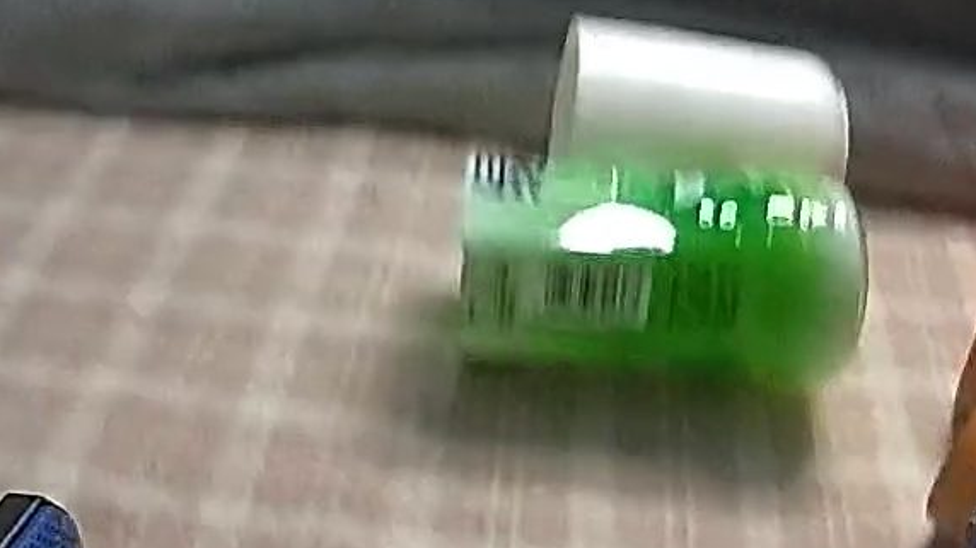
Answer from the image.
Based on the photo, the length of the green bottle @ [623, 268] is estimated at 11.4 cm.
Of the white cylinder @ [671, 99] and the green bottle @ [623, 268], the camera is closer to the green bottle.
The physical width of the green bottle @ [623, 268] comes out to 5.6 cm.
